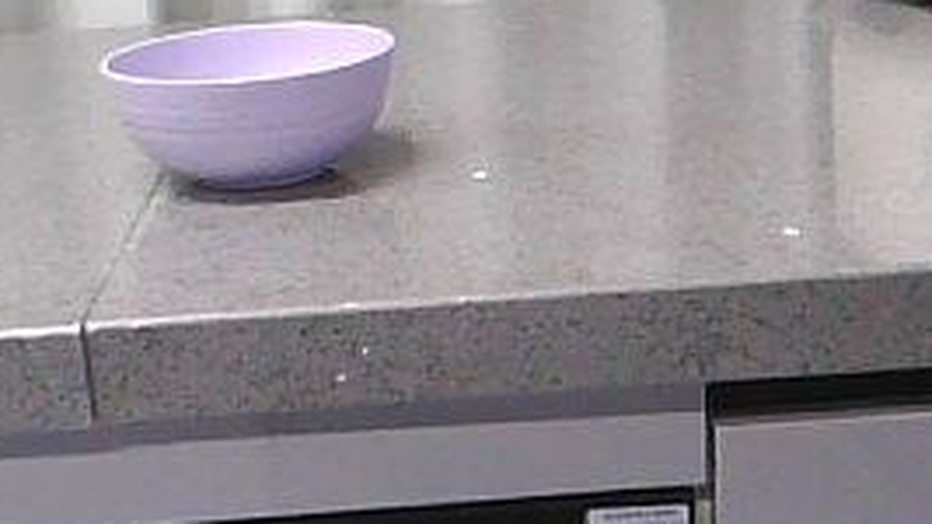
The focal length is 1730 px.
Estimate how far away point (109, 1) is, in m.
1.24
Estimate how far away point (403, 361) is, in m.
0.63
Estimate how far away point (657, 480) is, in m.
0.67
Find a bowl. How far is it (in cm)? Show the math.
Pixel: (256, 106)
Endpoints: (120, 104), (382, 104)
Apparent span = 382 - 120 = 262 px
Real span ≈ 11.5 cm
Depth = focal length · real span / apparent span = 1730 · 11.5 / 262 = 75.9 cm
